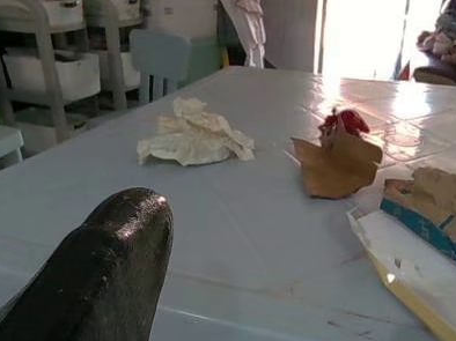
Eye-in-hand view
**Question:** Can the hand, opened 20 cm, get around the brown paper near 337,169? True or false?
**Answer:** True.

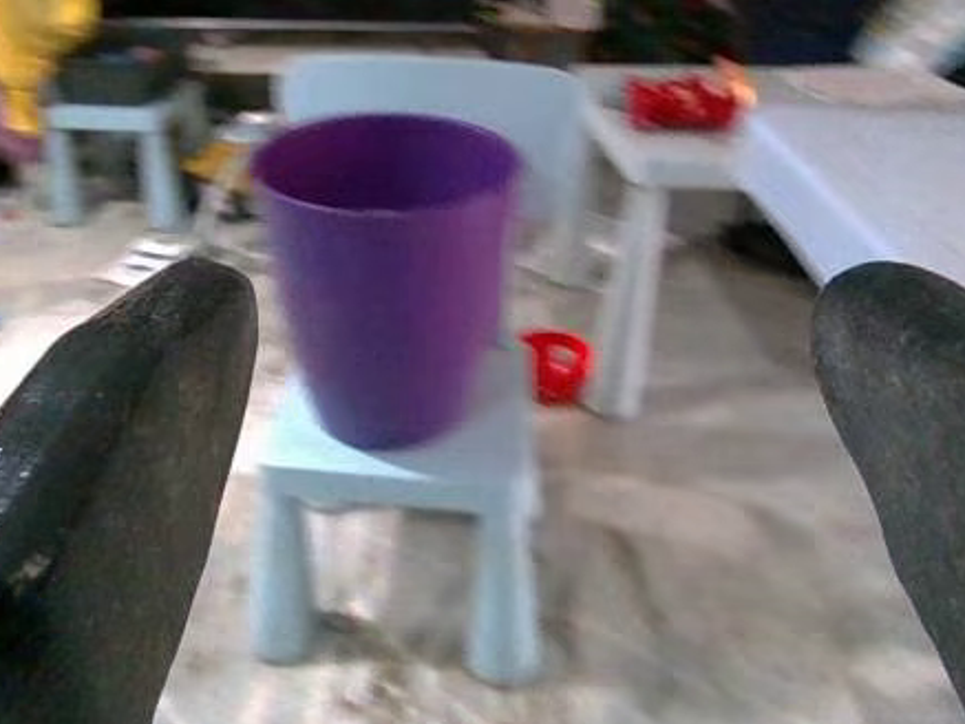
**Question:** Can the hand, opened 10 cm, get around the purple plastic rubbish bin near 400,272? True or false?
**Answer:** False.

